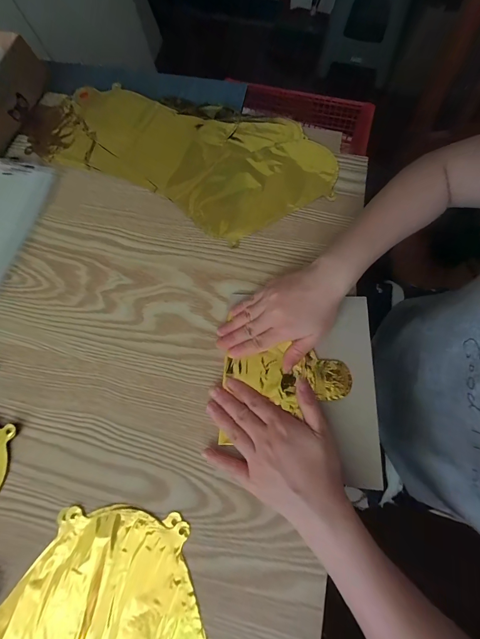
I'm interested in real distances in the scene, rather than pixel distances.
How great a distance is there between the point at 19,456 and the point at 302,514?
0.297 meters

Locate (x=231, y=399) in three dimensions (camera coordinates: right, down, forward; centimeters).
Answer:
(-0.7, 7.9, 33.3)

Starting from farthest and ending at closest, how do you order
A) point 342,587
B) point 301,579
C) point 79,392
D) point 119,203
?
point 119,203 → point 79,392 → point 301,579 → point 342,587

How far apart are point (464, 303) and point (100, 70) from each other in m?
0.699

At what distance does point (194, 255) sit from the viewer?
0.383m

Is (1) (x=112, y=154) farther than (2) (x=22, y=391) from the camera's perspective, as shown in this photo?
Yes

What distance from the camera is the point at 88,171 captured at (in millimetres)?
421

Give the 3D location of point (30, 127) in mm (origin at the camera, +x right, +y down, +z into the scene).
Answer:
(-337, -317, 450)

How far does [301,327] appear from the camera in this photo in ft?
1.035

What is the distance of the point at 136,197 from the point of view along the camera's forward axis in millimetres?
409

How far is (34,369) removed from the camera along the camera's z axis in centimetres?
37.1

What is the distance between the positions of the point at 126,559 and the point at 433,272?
0.855 meters

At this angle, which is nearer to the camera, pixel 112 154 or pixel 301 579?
pixel 301 579

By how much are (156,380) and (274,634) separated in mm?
247

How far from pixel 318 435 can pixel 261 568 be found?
13.1 centimetres

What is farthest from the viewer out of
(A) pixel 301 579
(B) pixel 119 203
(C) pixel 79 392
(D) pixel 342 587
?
(B) pixel 119 203

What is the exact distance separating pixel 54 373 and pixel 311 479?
11.86 inches

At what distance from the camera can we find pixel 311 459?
0.287 metres

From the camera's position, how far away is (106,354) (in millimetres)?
366

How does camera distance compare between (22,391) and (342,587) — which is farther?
(22,391)

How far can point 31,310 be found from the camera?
0.387 meters

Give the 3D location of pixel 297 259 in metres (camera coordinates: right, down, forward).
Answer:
(0.077, -0.084, 0.368)

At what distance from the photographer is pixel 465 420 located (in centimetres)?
26.2
